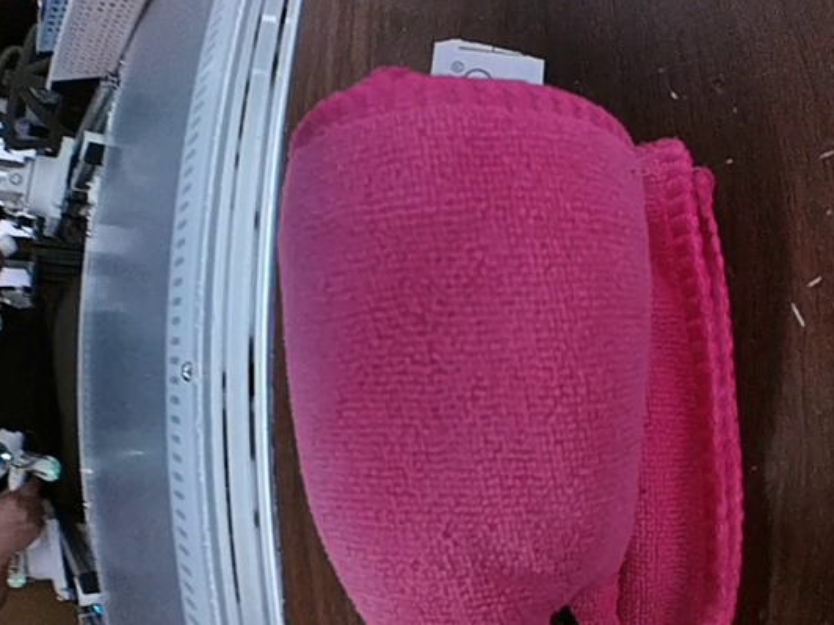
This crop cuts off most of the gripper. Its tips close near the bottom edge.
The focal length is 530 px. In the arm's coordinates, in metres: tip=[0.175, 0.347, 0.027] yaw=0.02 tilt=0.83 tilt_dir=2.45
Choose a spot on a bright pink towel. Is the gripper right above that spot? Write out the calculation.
Bright pink towel: pixel (508, 312)
Where the gripper would land: (548, 580)
Gap right in the image ≈ 0.026 m, after correcting for the viewing angle (in raw pixels, the point is left of the landing spot)
Gap up in the image ≈ 0.053 m
Image right, in the arm's axes = (cos(yaw), sin(yaw)) = (cos(0.02), sin(0.02)) = (1.000, 0.020)
Image up, in the arm's axes = (-sin(yaw), cos(yaw)) = (-0.020, 1.000)
Move = gap right × image right + gap up × image up = 0.026 × (1.000, 0.020) + 0.053 × (-0.020, 1.000) = (0.025, 0.054) m
Goal = tip + move = (0.175, 0.347) + (0.025, 0.054) = (0.200, 0.401) m
Distance to move = √(0.025² + 0.054²) = 0.060 m
Lined up (within 0.02 m)? 0.060 ≥ 0.02, so no
